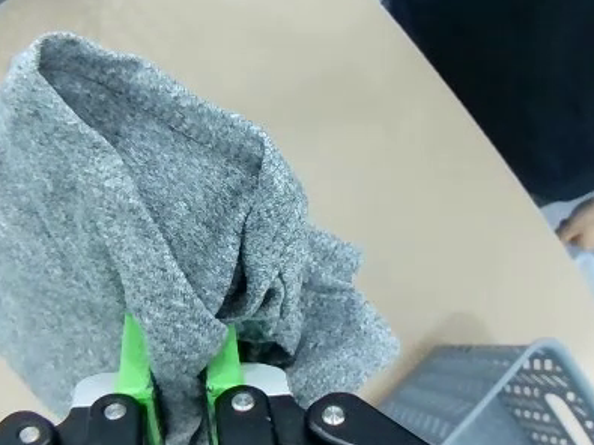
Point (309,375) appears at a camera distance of 6.1 in.
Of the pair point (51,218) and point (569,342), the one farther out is point (569,342).
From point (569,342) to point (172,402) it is 14.2 in.
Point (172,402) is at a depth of 4.7 in.
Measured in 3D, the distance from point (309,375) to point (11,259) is 3.5 in.
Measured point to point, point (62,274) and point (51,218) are 0.6 in apart.
